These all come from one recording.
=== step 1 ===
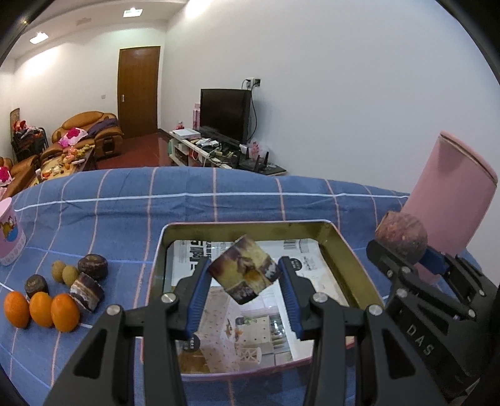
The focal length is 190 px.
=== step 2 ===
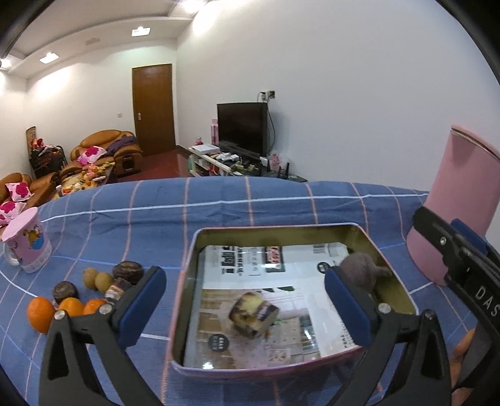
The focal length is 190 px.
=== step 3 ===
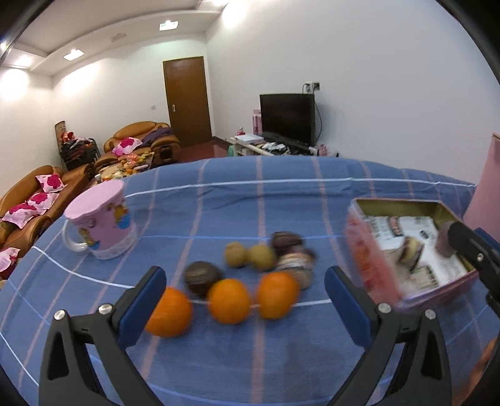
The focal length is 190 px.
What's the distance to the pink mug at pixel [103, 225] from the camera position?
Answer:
19 cm
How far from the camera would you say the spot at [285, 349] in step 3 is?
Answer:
12 cm
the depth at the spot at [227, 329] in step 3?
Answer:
14 cm
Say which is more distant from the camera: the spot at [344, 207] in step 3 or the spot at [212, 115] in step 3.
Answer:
The spot at [212, 115] in step 3
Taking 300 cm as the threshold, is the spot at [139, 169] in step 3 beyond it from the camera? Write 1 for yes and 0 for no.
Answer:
0
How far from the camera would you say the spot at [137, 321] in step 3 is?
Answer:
7 cm
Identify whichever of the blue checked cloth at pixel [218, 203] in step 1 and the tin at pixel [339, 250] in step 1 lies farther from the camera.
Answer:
The blue checked cloth
